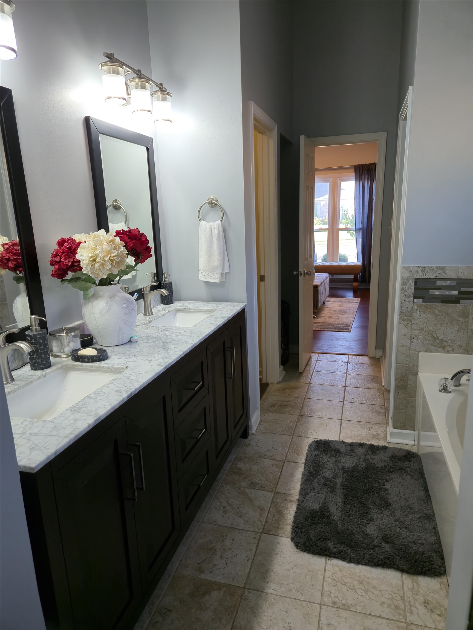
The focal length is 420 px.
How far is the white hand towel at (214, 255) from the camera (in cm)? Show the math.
Endpoints: (217, 221), (216, 282)
Real size ≈ 37.3 cm
Size in pixels = √((217 - 216)² + (282 - 221)²) = 61 px
Depth = focal length × real size / size in pixels = 420 × 37.3 / 61 = 256.8 cm
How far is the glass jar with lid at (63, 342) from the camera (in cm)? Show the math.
Endpoints: (50, 341), (80, 341)
Real size ≈ 12.1 cm
Size in pixels = 80 - 50 = 30 px
Depth = focal length × real size / size in pixels = 420 × 12.1 / 30 = 169.4 cm
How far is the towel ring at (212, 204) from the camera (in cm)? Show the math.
Endpoints: (215, 196), (200, 221)
Real size ≈ 17.7 cm
Size in pixels = √((215 - 200)² + (221 - 196)²) = 29 px
Depth = focal length × real size / size in pixels = 420 × 17.7 / 29 = 256.3 cm
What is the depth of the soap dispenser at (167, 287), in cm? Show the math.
Endpoints: (166, 272), (167, 304)
Real size ≈ 20.5 cm
Size in pixels = √((167 - 166)² + (304 - 272)²) = 32 px
Depth = focal length × real size / size in pixels = 420 × 20.5 / 32 = 269.1 cm
